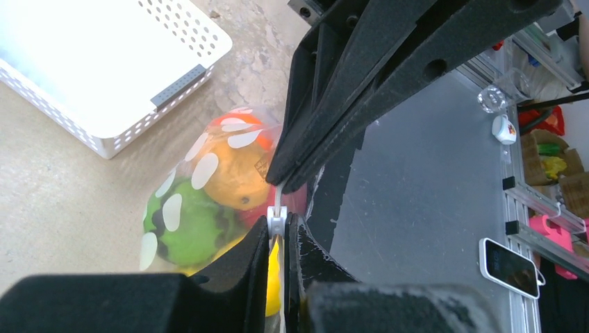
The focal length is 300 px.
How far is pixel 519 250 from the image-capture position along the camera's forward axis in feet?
2.083

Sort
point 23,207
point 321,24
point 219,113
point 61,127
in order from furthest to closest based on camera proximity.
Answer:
1. point 219,113
2. point 61,127
3. point 23,207
4. point 321,24

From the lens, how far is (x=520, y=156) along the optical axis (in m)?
0.781

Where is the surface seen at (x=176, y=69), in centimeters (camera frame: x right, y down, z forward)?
(-17.5, -14.3, 42.5)

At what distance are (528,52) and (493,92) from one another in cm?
53.8

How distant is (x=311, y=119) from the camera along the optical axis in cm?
12.0

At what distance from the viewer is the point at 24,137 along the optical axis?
32.0 centimetres

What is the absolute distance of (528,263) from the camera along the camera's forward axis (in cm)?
60.9

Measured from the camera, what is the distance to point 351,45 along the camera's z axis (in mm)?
108

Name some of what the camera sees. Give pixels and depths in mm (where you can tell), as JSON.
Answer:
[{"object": "zipper", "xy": [277, 215], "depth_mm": 134}, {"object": "green fruit", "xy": [198, 223]}, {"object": "orange fruit", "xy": [236, 173]}, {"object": "zip-top bag", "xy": [171, 210]}]

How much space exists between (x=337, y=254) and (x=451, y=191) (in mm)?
313

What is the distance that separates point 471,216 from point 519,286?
0.515 ft

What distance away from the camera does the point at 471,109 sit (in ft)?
2.457

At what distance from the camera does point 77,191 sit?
0.324 m

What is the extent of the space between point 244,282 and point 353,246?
0.402m

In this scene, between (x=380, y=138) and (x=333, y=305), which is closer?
(x=333, y=305)

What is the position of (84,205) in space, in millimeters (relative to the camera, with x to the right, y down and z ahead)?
(-234, 39, 322)

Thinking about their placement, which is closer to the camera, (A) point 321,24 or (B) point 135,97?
(A) point 321,24
